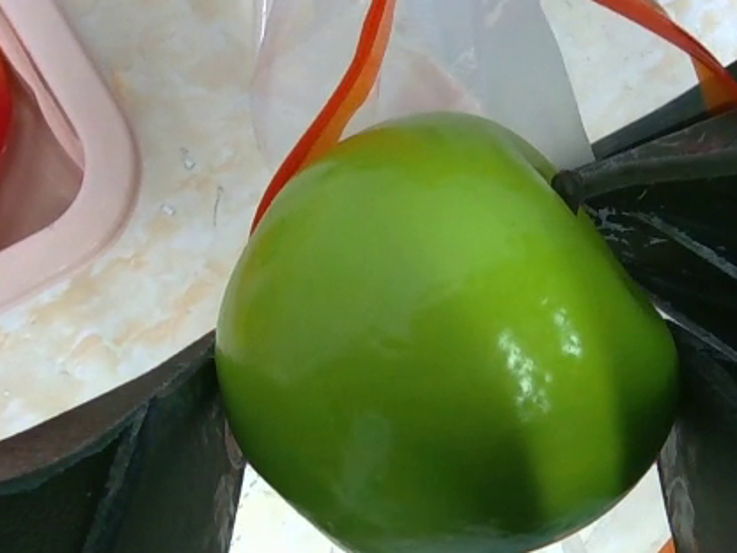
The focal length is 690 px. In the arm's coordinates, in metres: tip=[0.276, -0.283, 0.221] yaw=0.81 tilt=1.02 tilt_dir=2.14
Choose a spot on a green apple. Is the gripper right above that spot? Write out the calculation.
Green apple: pixel (447, 371)
Where the gripper would land: (454, 338)
Offset right in the picture ≈ -0.019 m
Offset up in the picture ≈ -0.003 m
Picture right, in the arm's axes = (cos(yaw), sin(yaw)) = (cos(0.81), sin(0.81)) = (0.689, 0.724)
Picture up, in the arm's axes = (-sin(yaw), cos(yaw)) = (-0.724, 0.689)
Move = offset right × picture right + offset up × picture up = -0.019 × (0.689, 0.724) + (-0.003) × (-0.724, 0.689) = (-0.011, -0.016) m
Target = tip + move = (0.276, -0.283) + (-0.011, -0.016) = (0.265, -0.299) m
Length of the move = √((-0.011)² + (-0.016)²) = 0.019 m
Lined up (within 0.02 m)? 0.019 < 0.02, so yes
